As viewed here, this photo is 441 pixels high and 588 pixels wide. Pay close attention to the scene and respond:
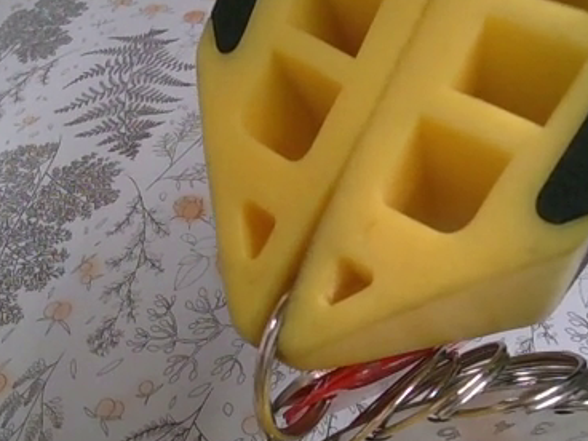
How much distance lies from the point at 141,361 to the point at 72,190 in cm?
14.1

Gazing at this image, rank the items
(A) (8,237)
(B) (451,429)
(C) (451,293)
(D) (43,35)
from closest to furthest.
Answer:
1. (C) (451,293)
2. (B) (451,429)
3. (A) (8,237)
4. (D) (43,35)

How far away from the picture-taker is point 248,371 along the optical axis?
286 millimetres

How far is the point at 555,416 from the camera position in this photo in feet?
0.362

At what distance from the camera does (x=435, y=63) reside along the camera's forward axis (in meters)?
0.064

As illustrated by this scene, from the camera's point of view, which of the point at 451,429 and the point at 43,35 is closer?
the point at 451,429

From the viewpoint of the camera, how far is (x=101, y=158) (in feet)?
1.332

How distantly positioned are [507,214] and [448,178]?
0.037 ft

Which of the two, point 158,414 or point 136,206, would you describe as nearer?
point 158,414

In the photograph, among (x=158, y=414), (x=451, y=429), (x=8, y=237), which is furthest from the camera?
(x=8, y=237)

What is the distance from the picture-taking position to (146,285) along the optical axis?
0.329m

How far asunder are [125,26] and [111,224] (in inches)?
9.03

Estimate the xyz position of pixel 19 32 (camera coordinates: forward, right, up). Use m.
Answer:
(0.534, -0.233, 0.159)

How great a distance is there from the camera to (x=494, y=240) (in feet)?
0.200

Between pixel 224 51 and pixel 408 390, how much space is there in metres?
0.060

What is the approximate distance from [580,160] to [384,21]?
0.080 ft

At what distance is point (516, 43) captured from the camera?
62mm

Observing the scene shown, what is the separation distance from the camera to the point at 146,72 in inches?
18.51

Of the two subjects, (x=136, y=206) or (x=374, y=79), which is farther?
(x=136, y=206)

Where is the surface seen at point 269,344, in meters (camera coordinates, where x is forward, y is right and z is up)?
(0.072, -0.003, -0.015)

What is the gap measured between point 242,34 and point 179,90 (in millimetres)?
388

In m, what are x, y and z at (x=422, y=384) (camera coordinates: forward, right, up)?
(0.100, 0.021, -0.027)

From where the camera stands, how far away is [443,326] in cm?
7.2
